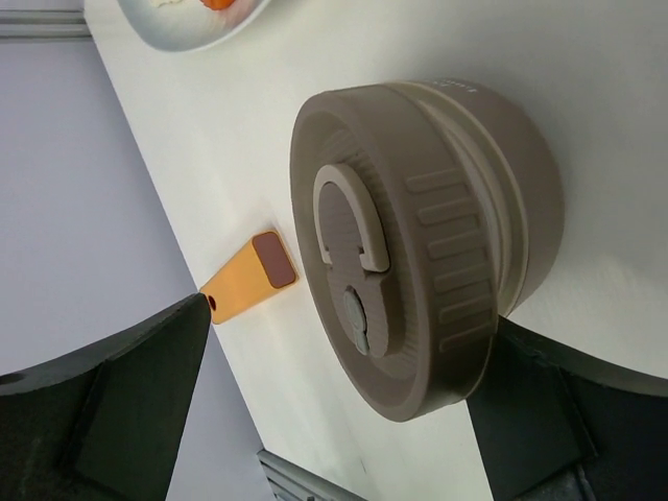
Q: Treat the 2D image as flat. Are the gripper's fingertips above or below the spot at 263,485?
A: Above
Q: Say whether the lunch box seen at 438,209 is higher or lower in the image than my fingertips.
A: Higher
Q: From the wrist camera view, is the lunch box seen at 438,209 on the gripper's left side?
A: No
